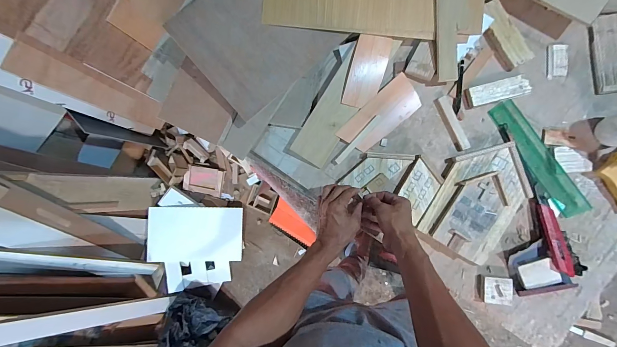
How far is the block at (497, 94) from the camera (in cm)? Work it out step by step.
Endpoints: (464, 99), (529, 82)
Physical span ≈ 13.9 cm
Span in pixels = sqrt((529 - 464)^2 + (99 - 82)^2) = 67 px
Focal length ≈ 280 px
Distance = focal length * physical span / span in pixels = 280 * 13.9 / 67 = 58.1 cm
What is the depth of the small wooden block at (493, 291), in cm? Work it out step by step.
Endpoints: (478, 290), (513, 290)
Physical span ≈ 6.8 cm
Span in pixels = 513 - 478 = 35 px
Distance = focal length * physical span / span in pixels = 280 * 6.8 / 35 = 54.4 cm
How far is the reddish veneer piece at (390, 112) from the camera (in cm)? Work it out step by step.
Endpoints: (345, 141), (410, 80)
Physical span ≈ 19.8 cm
Span in pixels = sqrt((410 - 345)^2 + (141 - 80)^2) = 89 px
Distance = focal length * physical span / span in pixels = 280 * 19.8 / 89 = 62.3 cm
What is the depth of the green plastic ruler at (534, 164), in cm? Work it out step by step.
Endpoints: (496, 104), (575, 215)
Physical span ≈ 27.3 cm
Span in pixels = sqrt((575 - 496)^2 + (215 - 104)^2) = 136 px
Distance = focal length * physical span / span in pixels = 280 * 27.3 / 136 = 56.2 cm
